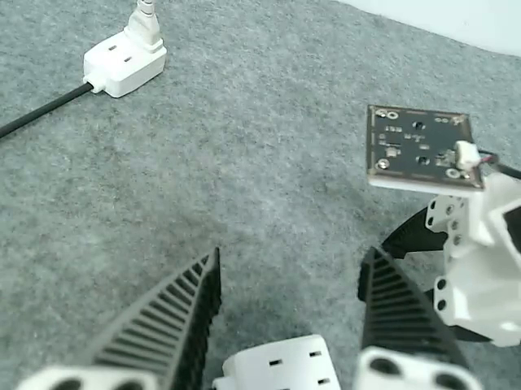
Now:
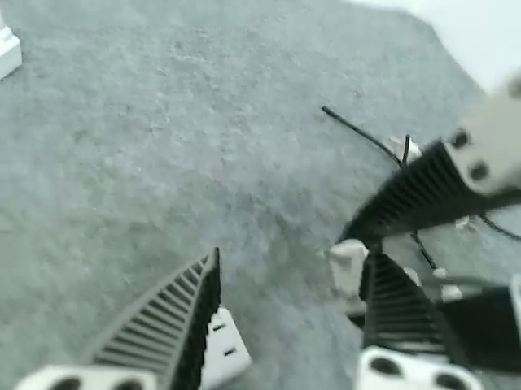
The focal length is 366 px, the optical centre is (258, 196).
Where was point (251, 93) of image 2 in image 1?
[356, 122]
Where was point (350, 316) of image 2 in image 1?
hidden
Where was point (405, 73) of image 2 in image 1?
[512, 122]
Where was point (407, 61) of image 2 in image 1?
[515, 110]
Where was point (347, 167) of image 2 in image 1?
hidden
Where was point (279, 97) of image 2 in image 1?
hidden
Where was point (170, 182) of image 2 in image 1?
[275, 199]
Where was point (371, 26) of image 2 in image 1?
[480, 69]
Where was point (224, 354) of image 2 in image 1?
[317, 383]
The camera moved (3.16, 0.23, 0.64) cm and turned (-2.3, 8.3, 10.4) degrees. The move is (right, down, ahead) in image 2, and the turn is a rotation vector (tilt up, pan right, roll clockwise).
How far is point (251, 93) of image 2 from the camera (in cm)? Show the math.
In image 1: (356, 122)
Lens distortion: small
Corrected for the turn = (356, 122) rotated by (2.3, -8.3, -10.4) degrees = (286, 97)
Parallax in x = 286 - 251 = 35 px
Pixels from centre = 286 - 258 = 28 px
Depth = (focal length · move right - pixels from centre · move ahead) / parallax = (366 · 3.16 - 28 · 0.64) / 35 = (1156.56 - 17.92) / 35 = 1138.64 / 35 = 32.5 cm
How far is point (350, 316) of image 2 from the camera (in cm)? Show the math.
In image 1: hidden, so can't triangulate
Depth by eye ≈ 14.2 cm
